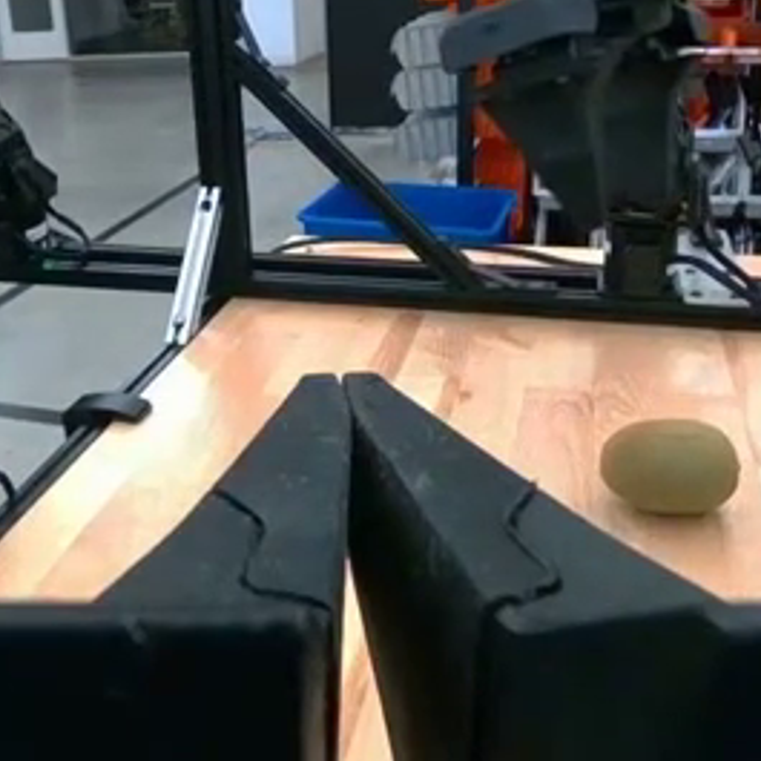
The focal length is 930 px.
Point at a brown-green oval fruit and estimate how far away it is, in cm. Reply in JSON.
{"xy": [664, 460], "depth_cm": 50.3}
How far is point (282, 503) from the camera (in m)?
0.07
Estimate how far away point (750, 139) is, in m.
2.23
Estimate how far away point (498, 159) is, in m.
2.90
